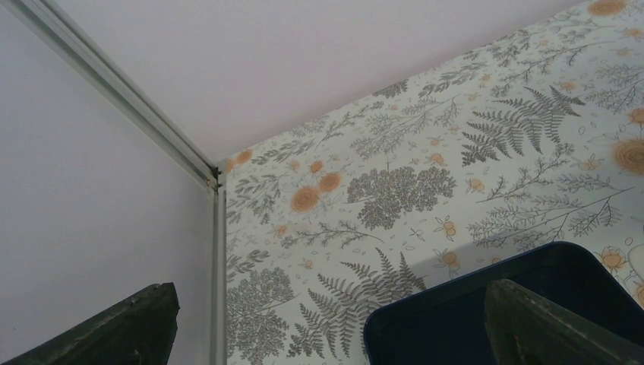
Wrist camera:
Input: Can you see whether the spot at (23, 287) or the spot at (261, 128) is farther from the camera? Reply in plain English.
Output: Farther: the spot at (261, 128)
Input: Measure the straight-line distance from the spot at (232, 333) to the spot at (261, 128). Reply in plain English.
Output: Roughly 318 mm in a straight line.
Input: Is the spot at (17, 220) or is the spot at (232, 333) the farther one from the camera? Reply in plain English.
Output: I think the spot at (232, 333).
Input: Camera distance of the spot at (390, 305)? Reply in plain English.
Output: It's about 269 mm away.
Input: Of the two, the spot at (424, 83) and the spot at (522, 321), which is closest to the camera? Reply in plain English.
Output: I'd say the spot at (522, 321).
